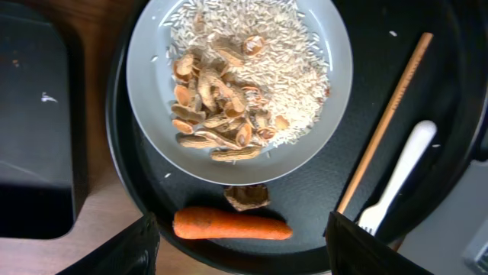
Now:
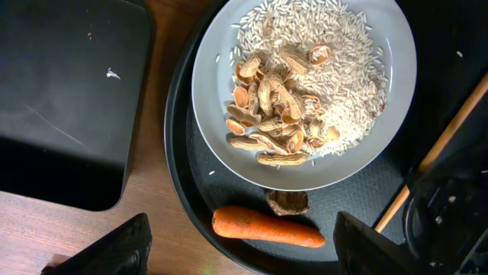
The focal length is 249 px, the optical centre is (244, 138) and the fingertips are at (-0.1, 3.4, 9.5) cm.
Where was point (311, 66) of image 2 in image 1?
[247, 58]
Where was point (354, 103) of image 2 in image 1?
[297, 90]
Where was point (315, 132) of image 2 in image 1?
[261, 123]
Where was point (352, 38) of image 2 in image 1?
[286, 26]
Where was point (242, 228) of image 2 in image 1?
[202, 228]
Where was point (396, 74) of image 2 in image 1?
[335, 58]
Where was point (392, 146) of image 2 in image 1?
[340, 129]
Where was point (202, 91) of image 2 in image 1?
[142, 94]
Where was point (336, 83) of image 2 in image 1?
[275, 72]
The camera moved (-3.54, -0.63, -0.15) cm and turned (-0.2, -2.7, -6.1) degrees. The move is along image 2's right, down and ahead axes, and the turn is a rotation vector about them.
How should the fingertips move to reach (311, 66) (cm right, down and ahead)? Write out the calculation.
Match in image 1: (247, 58)
Lens distortion: small
Without the rotation = (247, 58) rotated by (0.2, 2.7, 6.1) degrees = (267, 58)
Shift in x = 267 - 311 = -44 px
Pixels from centre = 267 - 244 = 23 px
Depth = (focal length * move right - pixels from centre * move ahead) / shift = (249 * (-3.54) - 23 * (-0.15)) / (-44) = (-881.46 - (-3.45)) / (-44) = -878.01 / (-44) = 20.0 cm
Right of the camera = (x - centre x) * depth / focal length = (311 - 244) * 20.0 / 249 = 5.4 cm
Down from the camera = (y - centre y) * depth / focal length = (66 - 138) * 20.0 / 249 = -5.8 cm
Offset = (right, down, depth) - fingertips = (5.4, -5.8, 20.0) - (-0.1, 3.4, 9.5) = (5.5, -9.2, 10.5) cm
If I closed now, would that point be between the fingertips? no
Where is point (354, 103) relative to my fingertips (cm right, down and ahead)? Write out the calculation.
Match in image 1: (297, 90)
Lens distortion: small
Without the rotation = (297, 90) rotated by (0.2, 2.7, 6.1) degrees = (314, 95)
Shift in x = 314 - 354 = -40 px
Pixels from centre = 314 - 244 = 70 px
Depth = (focal length * move right - pixels from centre * move ahead) / shift = (249 * (-3.54) - 70 * (-0.15)) / (-40) = (-881.46 - (-10.5)) / (-40) = -870.96 / (-40) = 21.8 cm
Right of the camera = (x - centre x) * depth / focal length = (354 - 244) * 21.8 / 249 = 9.6 cm
Down from the camera = (y - centre y) * depth / focal length = (103 - 138) * 21.8 / 249 = -3.1 cm
Offset = (right, down, depth) - fingertips = (9.6, -3.1, 21.8) - (-0.1, 3.4, 9.5) = (9.7, -6.5, 12.3) cm
If I closed now, would that point be between the fingertips? no
